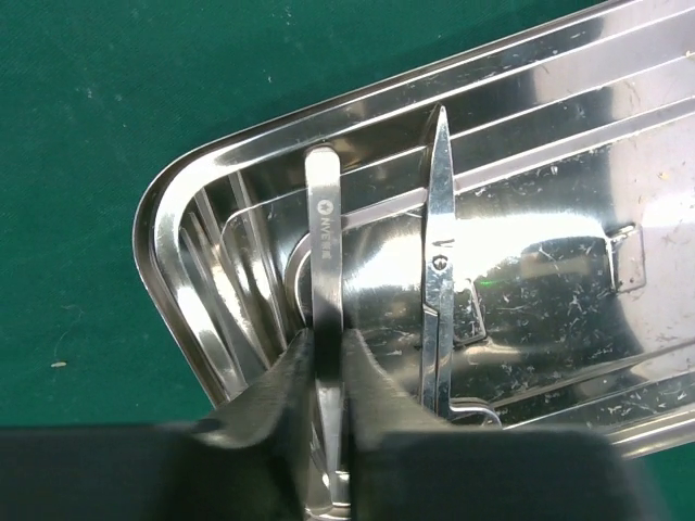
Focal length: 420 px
How far into the scene is point (207, 370), counting from the camera? Tell me briefly.
About 15.0 centimetres from the camera.

Of point (80, 208) and point (565, 325), which has the smaller depth? Tell me briefly.
Point (80, 208) is closer.

How far apart are point (254, 391) and point (379, 156) in real space, point to point? Tell me briefly.
approx 7.6 centimetres

How far does the camera sit from point (254, 391)? Tell me briefly.
Depth: 9.1 centimetres.

what depth is point (379, 156) at
Tell me briefly.
Approximately 12.8 centimetres.

So how far is point (660, 125) from point (49, 344)? Tell me briefly.
Around 21.3 centimetres.

Distance between point (80, 208) and point (565, 325) please
Tell me briefly.
16.7 centimetres or so.

